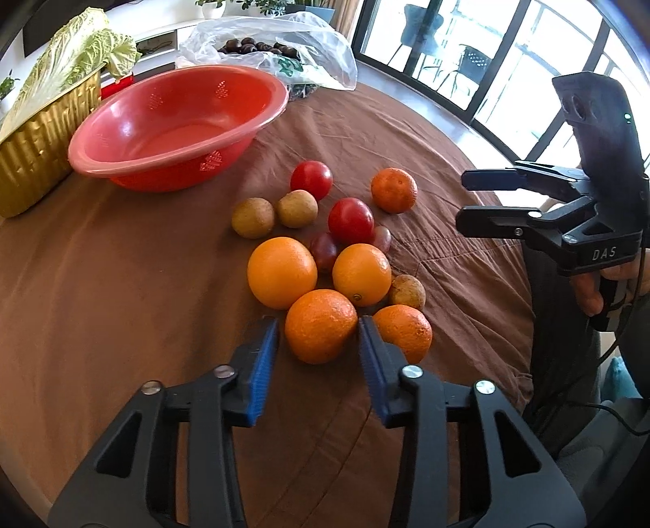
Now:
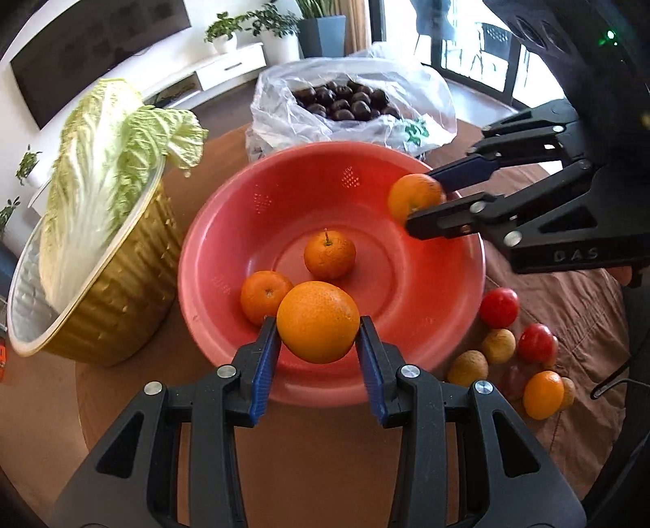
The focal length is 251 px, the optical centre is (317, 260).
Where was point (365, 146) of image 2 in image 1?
[237, 67]
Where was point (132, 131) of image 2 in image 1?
[92, 41]
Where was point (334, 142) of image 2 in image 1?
[218, 64]
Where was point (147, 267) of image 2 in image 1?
[66, 131]
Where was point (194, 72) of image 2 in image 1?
[175, 30]
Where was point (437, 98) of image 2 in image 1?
[342, 60]
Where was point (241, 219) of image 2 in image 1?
[136, 108]
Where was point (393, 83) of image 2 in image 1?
[309, 46]
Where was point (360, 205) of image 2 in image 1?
[224, 110]
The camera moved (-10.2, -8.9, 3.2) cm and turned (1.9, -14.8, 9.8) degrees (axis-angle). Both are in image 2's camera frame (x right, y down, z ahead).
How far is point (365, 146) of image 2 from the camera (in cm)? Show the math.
Match in image 1: (237, 67)
Lens distortion: too large to triangulate
Estimated depth ≈ 18.9 cm
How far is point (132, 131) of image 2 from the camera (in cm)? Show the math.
Match in image 1: (92, 41)
Lens distortion: too large to triangulate
Estimated depth ≈ 12.7 cm
